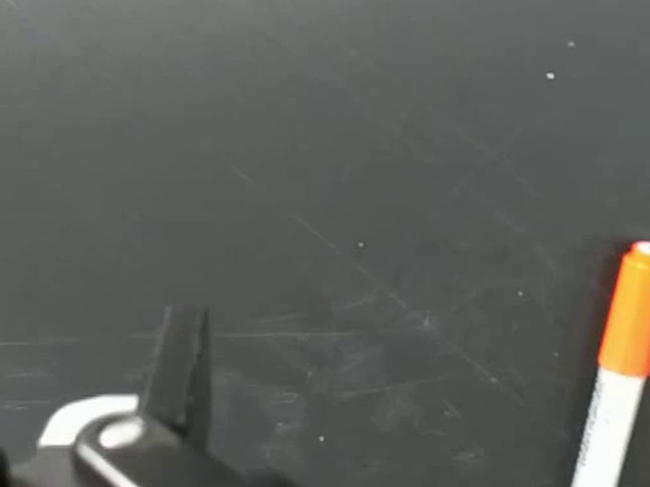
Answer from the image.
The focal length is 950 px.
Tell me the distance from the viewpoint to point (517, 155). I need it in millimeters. 360 millimeters
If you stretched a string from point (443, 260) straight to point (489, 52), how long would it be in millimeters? 82 millimeters
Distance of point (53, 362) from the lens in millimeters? 411 millimeters
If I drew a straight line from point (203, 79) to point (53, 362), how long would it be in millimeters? 143 millimeters
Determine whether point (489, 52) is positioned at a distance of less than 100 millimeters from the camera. no
